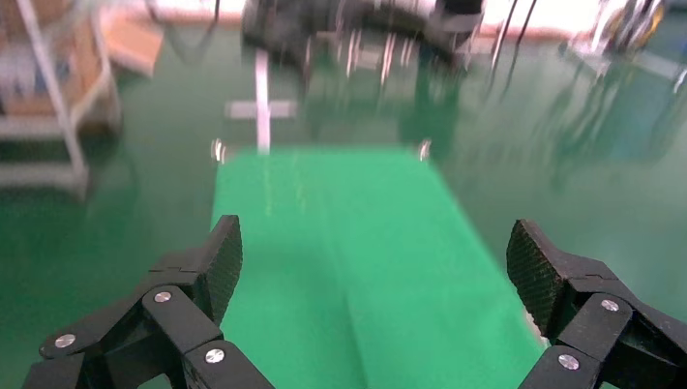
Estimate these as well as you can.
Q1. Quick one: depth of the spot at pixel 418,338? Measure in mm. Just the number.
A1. 705

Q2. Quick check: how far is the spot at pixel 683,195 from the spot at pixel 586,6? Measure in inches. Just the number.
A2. 118.1

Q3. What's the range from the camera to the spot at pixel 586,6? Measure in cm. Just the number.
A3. 438.9

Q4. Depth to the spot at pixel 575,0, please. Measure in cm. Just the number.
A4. 436.3

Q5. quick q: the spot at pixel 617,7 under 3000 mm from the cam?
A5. no

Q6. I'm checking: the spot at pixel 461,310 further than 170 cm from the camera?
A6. no

